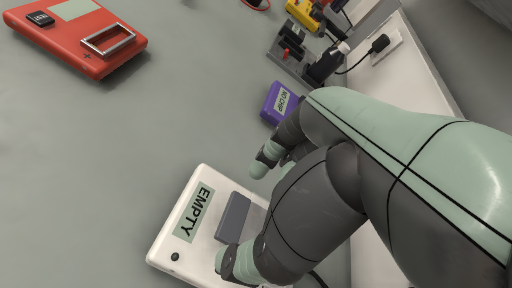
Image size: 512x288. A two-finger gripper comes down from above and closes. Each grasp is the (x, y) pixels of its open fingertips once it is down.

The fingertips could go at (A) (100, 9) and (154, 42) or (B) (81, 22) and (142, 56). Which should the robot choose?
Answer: B

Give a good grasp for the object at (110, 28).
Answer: [[90, 27], [130, 54]]

